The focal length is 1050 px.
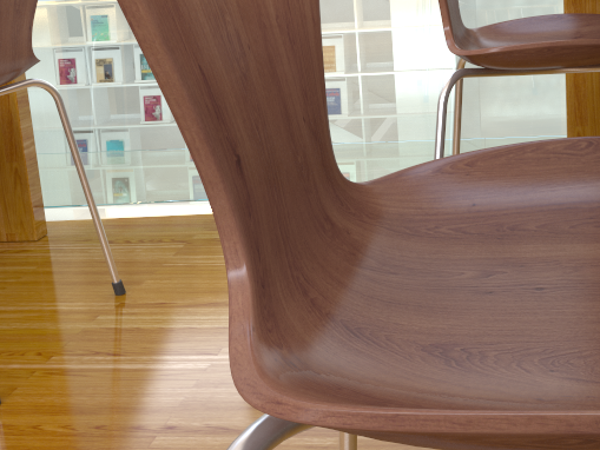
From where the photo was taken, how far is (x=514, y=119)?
6.63 ft

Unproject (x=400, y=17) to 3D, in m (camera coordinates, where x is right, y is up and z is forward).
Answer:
(0.19, 0.40, 2.00)

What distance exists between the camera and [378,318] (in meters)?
0.45

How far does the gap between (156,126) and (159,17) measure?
1.81m

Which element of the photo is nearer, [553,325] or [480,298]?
[553,325]

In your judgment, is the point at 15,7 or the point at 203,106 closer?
the point at 203,106

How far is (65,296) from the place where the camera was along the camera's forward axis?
174cm

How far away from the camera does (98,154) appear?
216cm

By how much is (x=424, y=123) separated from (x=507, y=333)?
164cm

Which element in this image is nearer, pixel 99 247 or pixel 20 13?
pixel 20 13

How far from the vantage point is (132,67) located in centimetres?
210

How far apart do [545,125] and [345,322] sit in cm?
166

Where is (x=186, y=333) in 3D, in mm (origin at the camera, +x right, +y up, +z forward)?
(-160, -155, 1520)

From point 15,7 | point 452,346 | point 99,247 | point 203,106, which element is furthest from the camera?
point 99,247

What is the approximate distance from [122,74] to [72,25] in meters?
0.14

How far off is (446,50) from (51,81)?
0.79 m

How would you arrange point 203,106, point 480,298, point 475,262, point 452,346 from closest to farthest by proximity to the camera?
point 203,106, point 452,346, point 480,298, point 475,262

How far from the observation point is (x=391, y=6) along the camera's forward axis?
2.00 metres

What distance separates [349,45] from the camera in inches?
79.9

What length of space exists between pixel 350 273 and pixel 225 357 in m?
0.95

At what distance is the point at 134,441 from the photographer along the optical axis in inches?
47.4

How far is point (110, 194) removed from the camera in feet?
7.16

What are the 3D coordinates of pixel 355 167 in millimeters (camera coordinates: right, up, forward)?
(112, 115, 2094)
